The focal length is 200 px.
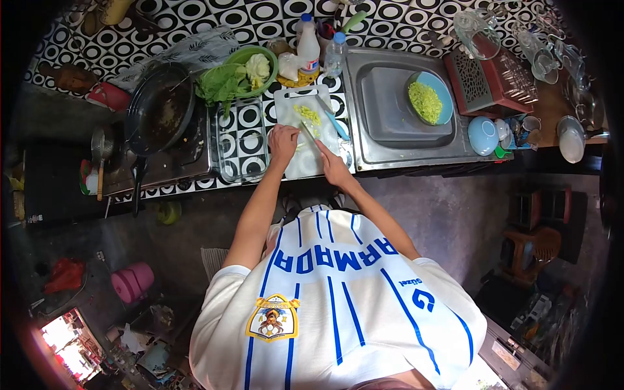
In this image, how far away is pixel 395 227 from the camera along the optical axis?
0.461 meters

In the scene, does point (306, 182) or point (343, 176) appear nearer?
point (343, 176)

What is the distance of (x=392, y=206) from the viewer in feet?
4.916

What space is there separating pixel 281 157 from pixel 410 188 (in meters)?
1.284

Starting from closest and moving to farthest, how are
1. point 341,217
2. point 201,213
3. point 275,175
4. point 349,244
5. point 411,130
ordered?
point 349,244 → point 341,217 → point 275,175 → point 411,130 → point 201,213

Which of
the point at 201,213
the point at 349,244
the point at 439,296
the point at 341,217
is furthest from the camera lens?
the point at 201,213

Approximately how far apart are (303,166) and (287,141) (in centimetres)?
12.2

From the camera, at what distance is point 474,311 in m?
0.165

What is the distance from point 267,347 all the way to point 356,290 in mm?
147

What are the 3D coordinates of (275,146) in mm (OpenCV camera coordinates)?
(-108, -130, 599)

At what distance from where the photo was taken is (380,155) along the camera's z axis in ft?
2.247

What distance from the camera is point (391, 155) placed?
0.683 m

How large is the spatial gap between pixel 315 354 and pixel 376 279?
0.149m

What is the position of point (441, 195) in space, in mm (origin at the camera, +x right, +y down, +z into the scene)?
(1198, 59, 1546)

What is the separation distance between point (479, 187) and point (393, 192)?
1199mm

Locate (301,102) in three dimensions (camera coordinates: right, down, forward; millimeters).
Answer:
(-34, -307, 667)

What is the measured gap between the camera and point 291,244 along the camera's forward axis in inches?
16.35

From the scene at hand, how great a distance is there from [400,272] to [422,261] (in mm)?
120

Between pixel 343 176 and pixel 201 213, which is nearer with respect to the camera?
pixel 343 176

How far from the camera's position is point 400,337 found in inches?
6.35

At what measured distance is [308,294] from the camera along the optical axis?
0.824 ft

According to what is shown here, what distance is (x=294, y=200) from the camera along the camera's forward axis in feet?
4.831
